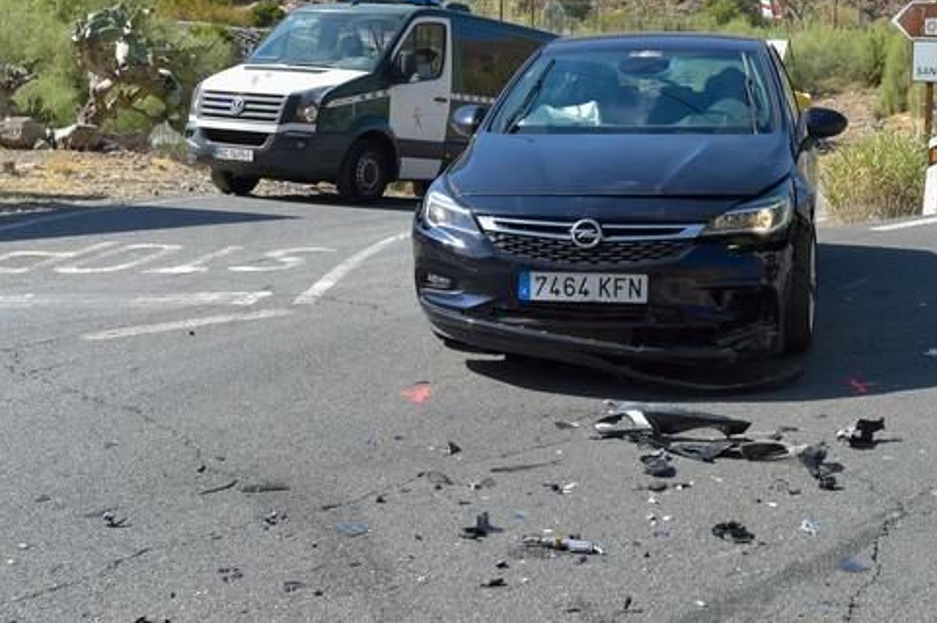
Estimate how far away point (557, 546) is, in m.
4.496
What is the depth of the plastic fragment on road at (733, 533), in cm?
460.2
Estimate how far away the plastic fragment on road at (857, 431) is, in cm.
562.9
